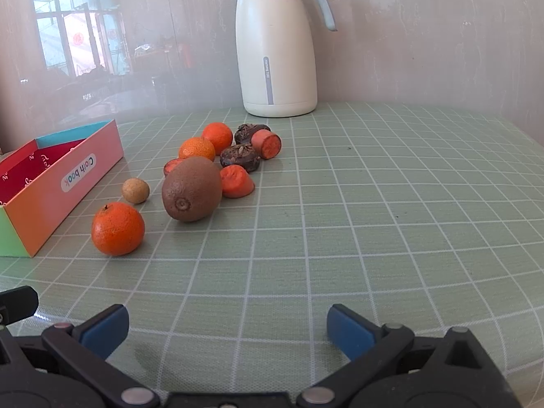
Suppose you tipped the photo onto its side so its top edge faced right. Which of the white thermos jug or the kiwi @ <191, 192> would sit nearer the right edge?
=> the white thermos jug
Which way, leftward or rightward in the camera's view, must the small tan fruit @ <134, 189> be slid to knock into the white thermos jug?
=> rightward
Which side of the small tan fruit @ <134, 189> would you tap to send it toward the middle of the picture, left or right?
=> left
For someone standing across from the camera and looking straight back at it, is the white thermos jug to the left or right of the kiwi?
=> left
